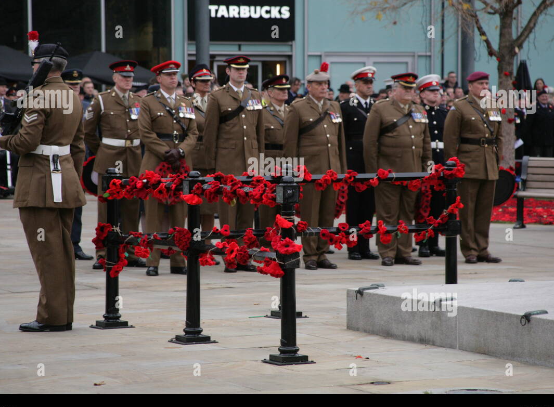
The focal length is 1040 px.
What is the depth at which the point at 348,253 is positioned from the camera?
12618 millimetres

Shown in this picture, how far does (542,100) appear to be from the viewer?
940 inches

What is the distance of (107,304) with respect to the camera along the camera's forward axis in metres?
7.86

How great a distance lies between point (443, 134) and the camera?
1214cm

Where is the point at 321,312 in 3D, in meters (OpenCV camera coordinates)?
(0.37, 0.90, 8.55)

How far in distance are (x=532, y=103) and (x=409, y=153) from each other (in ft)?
42.8

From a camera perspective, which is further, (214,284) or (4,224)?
(4,224)

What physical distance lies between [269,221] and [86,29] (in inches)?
653

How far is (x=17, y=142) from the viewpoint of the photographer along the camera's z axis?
7575mm

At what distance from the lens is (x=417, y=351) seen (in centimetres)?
695

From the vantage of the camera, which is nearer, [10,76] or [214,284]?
[214,284]

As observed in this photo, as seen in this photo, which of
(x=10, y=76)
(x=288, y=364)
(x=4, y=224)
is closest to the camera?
(x=288, y=364)

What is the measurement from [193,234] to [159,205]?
3.90 m

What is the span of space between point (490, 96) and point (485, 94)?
0.19ft

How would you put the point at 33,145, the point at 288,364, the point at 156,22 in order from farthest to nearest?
1. the point at 156,22
2. the point at 33,145
3. the point at 288,364

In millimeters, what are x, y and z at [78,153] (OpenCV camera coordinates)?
(-1565, -393, 8166)

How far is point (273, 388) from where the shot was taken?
18.9 feet

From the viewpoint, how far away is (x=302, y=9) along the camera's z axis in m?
27.9

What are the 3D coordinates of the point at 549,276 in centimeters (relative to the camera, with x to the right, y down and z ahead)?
(276, 74, 1050)

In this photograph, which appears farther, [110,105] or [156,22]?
[156,22]

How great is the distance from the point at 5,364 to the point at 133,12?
21558 mm

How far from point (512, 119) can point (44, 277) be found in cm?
1443

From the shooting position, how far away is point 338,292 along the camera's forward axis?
9.67 metres
